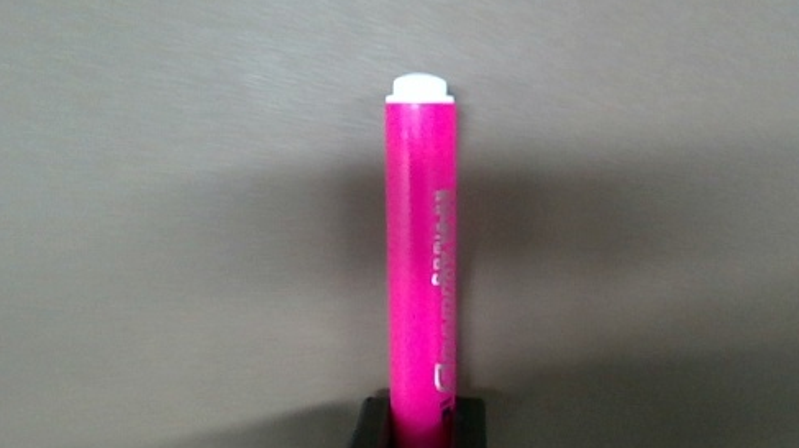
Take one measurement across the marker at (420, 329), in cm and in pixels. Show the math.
Real size ≈ 1.4 cm
Edges: (391, 329), (455, 329)
Size in the image = 455 - 391 = 64 px
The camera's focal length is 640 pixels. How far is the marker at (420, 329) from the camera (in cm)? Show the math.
Depth = focal length × real size / size in the image = 640 × 1.4 / 64 = 14.0 cm
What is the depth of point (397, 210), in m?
0.133
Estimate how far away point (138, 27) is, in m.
0.144
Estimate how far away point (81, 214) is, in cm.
15.0
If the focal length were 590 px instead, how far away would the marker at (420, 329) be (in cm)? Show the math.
Depth = focal length × real size / size in the image = 590 × 1.4 / 64 = 12.9 cm
